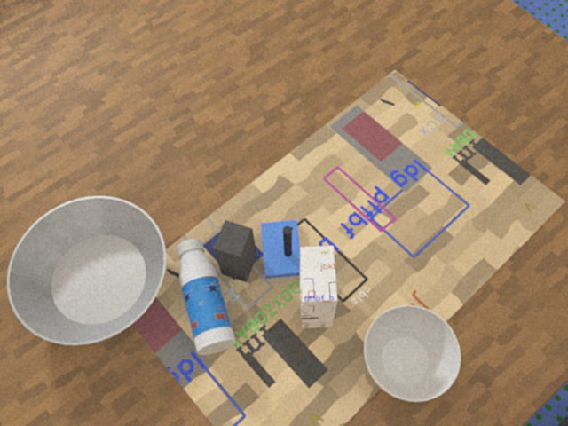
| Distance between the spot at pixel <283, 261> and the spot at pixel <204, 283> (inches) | 4 |
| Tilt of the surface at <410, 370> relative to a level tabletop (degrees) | 0 |
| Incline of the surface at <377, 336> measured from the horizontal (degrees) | 53 |
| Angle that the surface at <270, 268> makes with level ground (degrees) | 0 |
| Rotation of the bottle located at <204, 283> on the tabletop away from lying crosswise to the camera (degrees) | 72 |
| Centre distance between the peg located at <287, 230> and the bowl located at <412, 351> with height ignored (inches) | 7 |
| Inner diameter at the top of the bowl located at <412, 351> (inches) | 4 |
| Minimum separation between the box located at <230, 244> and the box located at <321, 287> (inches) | 2 |
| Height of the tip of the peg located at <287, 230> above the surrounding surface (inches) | 3 |
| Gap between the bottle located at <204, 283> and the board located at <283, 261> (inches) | 2 |
